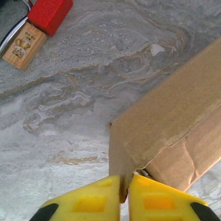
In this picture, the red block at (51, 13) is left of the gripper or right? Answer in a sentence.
I'm going with left.
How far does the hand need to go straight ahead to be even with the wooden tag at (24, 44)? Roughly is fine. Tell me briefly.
Roughly 8 inches.
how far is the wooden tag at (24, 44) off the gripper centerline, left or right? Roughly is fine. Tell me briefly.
About 5 inches to the left, I think.
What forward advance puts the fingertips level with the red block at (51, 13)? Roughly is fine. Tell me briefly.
About 8 inches.
